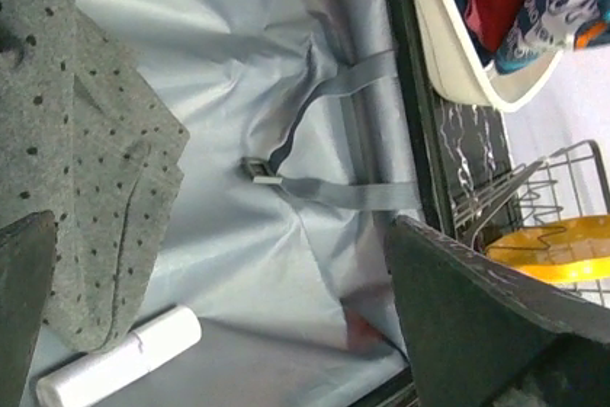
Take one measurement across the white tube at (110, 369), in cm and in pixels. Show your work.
Actual span ≈ 12.2 cm
Endpoints: (40, 406), (199, 324)
Span in pixels = √((199 − 40)² + (406 − 324)²) = 179 px
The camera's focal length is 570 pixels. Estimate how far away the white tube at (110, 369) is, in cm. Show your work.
Depth = focal length × actual span / span in pixels = 570 × 12.2 / 179 = 38.8 cm
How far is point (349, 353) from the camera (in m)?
0.464
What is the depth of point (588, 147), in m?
0.783
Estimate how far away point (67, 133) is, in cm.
25.3
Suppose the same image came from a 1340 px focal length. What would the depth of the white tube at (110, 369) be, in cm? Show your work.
Depth = focal length × actual span / span in pixels = 1340 × 12.2 / 179 = 91.3 cm
